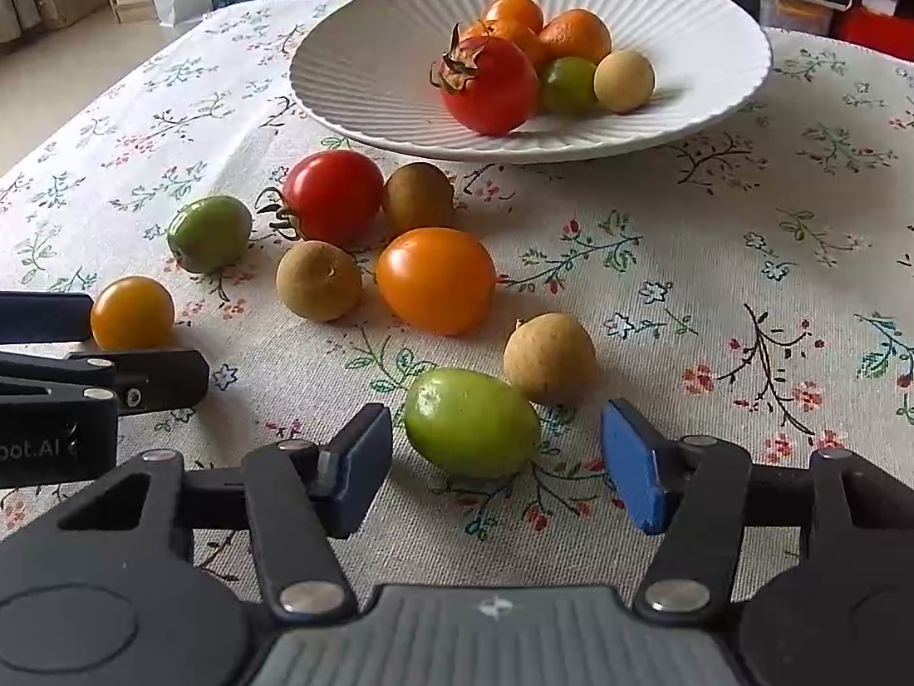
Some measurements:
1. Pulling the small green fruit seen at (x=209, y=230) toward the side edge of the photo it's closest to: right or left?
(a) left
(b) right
(a) left
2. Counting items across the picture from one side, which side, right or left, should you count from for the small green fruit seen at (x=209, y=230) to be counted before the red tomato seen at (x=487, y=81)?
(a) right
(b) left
(b) left
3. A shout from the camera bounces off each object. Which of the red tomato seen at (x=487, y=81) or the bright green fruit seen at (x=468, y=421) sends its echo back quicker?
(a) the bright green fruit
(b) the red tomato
(a) the bright green fruit
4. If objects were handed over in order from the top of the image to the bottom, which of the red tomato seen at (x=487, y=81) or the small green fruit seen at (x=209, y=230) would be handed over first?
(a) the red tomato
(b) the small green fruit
(a) the red tomato
